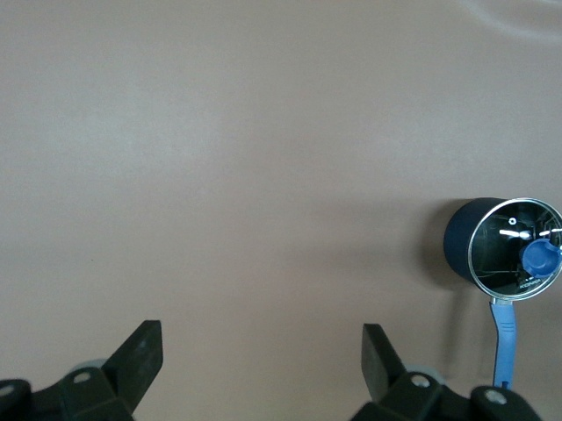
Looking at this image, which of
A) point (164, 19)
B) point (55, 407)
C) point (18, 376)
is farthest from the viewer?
point (18, 376)

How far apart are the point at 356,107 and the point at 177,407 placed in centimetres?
64.0

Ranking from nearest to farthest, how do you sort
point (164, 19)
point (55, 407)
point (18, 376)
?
1. point (55, 407)
2. point (164, 19)
3. point (18, 376)

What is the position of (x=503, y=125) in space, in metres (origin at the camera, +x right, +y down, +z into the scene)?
(0.396, -0.159, 0.607)

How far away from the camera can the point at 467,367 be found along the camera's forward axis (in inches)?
26.23

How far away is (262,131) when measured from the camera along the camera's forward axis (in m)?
0.580

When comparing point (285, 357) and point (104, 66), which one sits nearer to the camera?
point (104, 66)

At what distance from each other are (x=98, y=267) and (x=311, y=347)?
0.409 meters

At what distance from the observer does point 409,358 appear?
65.5 centimetres

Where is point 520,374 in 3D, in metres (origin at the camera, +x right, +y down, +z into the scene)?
(0.472, 0.319, 0.673)

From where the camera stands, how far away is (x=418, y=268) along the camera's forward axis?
63.2 centimetres

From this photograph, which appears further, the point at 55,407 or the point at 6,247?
the point at 6,247

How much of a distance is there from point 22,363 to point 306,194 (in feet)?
1.939

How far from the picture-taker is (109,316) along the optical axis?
0.604 metres

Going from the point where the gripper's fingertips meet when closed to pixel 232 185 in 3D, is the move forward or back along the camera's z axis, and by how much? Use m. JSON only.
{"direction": "forward", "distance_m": 0.424}

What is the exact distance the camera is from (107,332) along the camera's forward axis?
608mm

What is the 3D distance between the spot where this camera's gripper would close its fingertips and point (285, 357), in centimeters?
51.5

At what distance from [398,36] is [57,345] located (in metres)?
0.806

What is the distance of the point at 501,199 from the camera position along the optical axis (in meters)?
0.580

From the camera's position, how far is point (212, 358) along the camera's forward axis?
62.7 cm

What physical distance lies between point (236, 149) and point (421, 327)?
0.480 meters

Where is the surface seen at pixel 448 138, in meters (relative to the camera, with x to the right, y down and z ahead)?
(0.293, -0.136, 0.603)

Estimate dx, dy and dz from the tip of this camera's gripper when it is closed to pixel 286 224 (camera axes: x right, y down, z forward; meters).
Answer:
(0.016, -0.045, 0.439)

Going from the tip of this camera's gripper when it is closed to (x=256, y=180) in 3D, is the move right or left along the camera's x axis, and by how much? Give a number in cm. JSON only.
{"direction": "left", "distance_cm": 3.6}

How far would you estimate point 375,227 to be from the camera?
61.6 cm

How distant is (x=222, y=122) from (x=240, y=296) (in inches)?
12.14

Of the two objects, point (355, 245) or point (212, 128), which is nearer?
point (212, 128)
